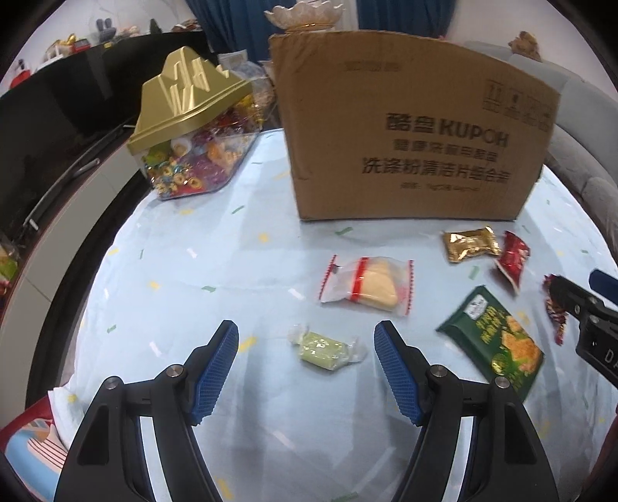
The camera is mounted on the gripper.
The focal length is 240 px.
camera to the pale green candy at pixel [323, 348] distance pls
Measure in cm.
I'd say 13.1 cm.
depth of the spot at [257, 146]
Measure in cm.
33.2 cm, roughly.
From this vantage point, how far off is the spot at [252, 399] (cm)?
12.1 cm, roughly.
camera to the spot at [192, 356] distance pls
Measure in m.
Roughly 0.081 m from the viewpoint.
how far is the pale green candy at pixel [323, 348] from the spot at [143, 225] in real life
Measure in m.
My estimate is 0.260 m.
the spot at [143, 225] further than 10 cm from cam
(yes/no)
Yes
